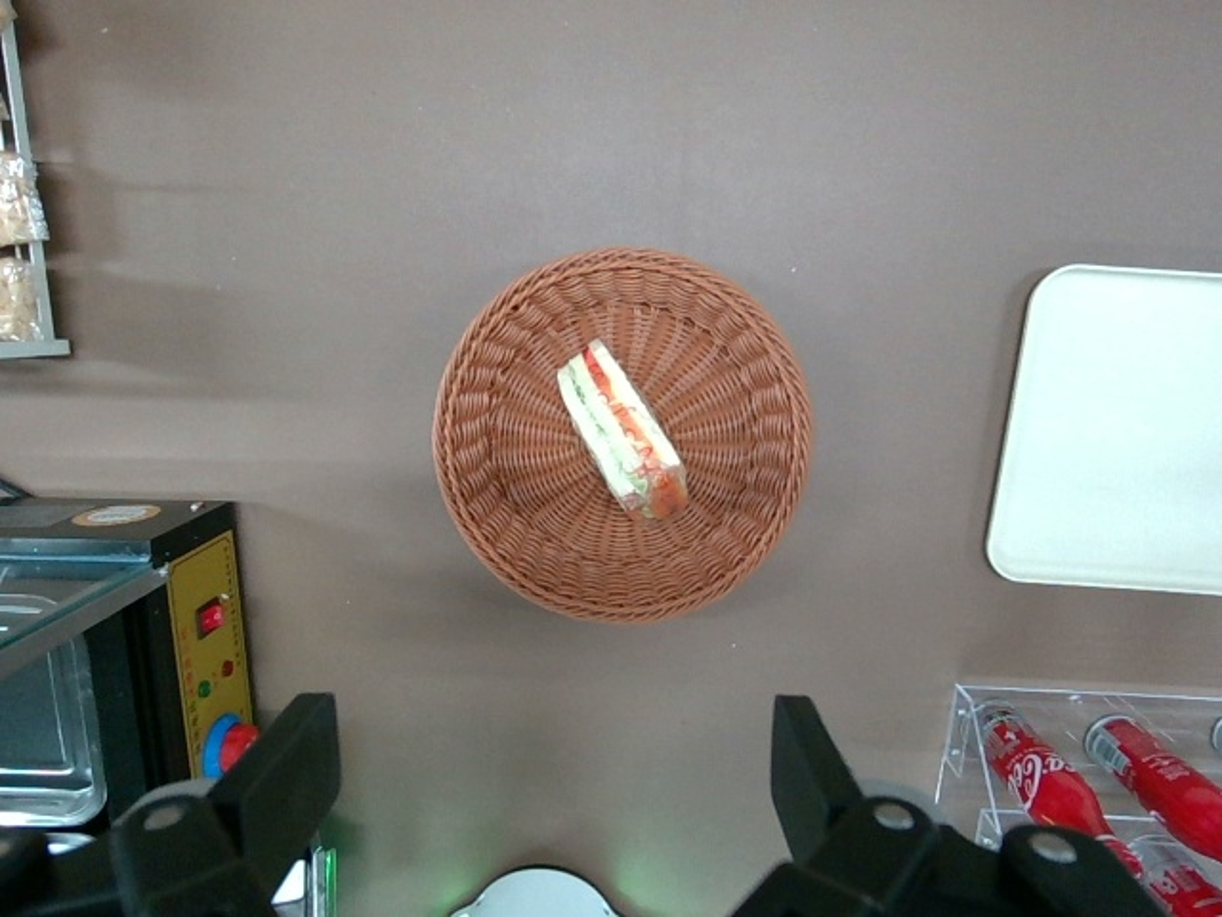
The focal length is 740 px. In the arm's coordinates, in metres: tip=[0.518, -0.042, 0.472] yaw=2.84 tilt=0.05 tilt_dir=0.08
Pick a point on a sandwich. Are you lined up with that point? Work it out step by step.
Sandwich: at (623, 430)
Where the gripper would land: (617, 449)
Offset right in the picture ≈ 0.004 m
Offset up in the picture ≈ 0.012 m
Picture right, in the arm's axes = (cos(yaw), sin(yaw)) = (cos(2.84), sin(2.84)) = (-0.955, 0.297)
Picture up, in the arm's axes = (-sin(yaw), cos(yaw)) = (-0.297, -0.955)
Move = offset right · picture right + offset up · picture up = 0.004 · (-0.955, 0.297) + 0.012 · (-0.297, -0.955) = (-0.007, -0.010) m
Target = tip + move = (0.518, -0.042) + (-0.007, -0.010) = (0.511, -0.052) m
Distance to move = √((-0.007)² + (-0.010)²) = 0.012 m
Lined up (within 0.02 m)? 0.012 < 0.02, so yes
